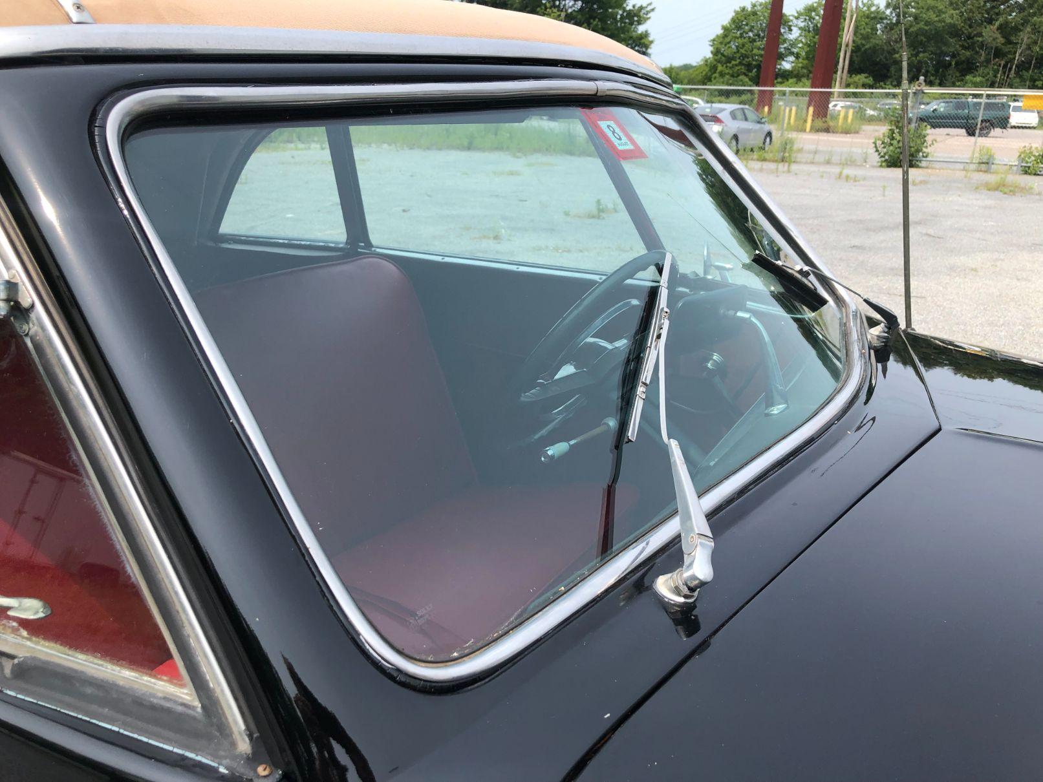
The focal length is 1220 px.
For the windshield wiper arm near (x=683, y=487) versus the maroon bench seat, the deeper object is the maroon bench seat.
